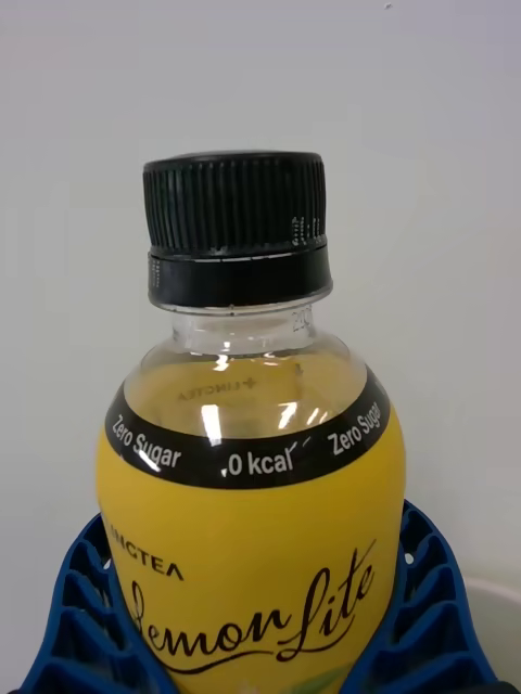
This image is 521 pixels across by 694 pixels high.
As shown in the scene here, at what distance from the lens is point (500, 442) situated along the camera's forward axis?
0.253m

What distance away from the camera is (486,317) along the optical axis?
240mm

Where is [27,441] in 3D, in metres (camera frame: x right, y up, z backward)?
(-0.163, -0.066, -0.298)

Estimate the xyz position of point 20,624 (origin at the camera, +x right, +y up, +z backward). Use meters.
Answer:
(-0.184, -0.213, -0.324)

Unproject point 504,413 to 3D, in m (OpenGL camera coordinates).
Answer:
(0.144, -0.039, -0.249)

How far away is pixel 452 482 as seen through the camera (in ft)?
0.858

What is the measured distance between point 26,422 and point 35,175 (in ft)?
0.545

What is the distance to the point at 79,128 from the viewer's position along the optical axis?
0.259 metres

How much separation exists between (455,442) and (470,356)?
0.054 m

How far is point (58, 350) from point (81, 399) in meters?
0.036

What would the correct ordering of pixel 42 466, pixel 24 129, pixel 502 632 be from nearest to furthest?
1. pixel 502 632
2. pixel 24 129
3. pixel 42 466

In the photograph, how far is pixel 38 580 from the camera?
0.315 meters

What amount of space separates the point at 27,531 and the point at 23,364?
0.408 ft

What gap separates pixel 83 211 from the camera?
26.6 centimetres

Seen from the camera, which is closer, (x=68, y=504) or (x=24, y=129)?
(x=24, y=129)

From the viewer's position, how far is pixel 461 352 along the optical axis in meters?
0.244

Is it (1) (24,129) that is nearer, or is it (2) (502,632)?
(2) (502,632)

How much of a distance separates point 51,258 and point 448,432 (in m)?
0.271

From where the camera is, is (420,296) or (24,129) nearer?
(420,296)

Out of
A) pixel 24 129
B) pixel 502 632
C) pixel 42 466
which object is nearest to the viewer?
pixel 502 632

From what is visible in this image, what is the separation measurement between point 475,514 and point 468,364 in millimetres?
98

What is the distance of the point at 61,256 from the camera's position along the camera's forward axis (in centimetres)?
27.2

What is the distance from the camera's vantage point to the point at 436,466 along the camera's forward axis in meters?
0.260
